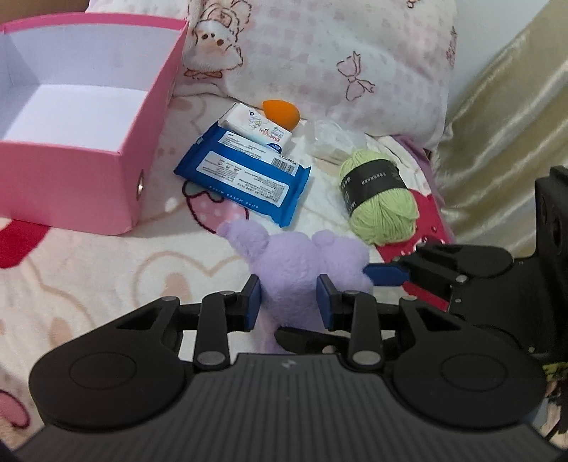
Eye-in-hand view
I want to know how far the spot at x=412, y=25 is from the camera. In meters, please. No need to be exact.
0.32 metres.
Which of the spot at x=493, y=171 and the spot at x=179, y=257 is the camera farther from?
The spot at x=493, y=171.
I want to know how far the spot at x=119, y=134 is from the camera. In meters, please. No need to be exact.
0.24 metres.
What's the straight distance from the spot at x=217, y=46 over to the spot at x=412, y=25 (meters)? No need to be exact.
0.32 metres.
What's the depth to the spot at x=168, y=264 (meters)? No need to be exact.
0.21 metres.
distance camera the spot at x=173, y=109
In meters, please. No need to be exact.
0.29 metres.
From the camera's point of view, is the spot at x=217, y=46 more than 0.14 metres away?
Yep.
